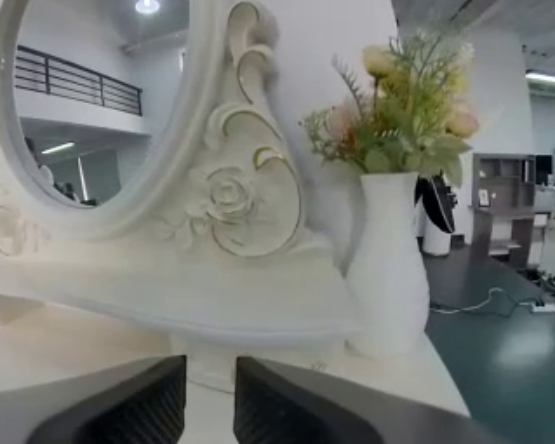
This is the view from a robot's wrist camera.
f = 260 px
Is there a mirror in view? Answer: Yes, there is a mirror in a white frame.
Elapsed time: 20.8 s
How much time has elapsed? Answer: 20.8 s
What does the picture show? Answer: A gripper's dark jaws in front of a white vanity with an ornate carved mirror and a vase of flowers, in a large room.
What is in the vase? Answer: Flowers and green leaves
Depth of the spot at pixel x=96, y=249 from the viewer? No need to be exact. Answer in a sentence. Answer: The camera's distance to the spot at pixel x=96, y=249 comes out to 37 cm.
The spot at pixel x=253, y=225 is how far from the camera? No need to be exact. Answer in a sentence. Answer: The camera is separated from the spot at pixel x=253, y=225 by 34 cm.
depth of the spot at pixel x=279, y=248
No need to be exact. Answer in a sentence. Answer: The camera's distance to the spot at pixel x=279, y=248 comes out to 34 cm.
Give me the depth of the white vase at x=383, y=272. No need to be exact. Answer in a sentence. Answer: From where the picture was taken, the white vase at x=383, y=272 is about 29 cm away.
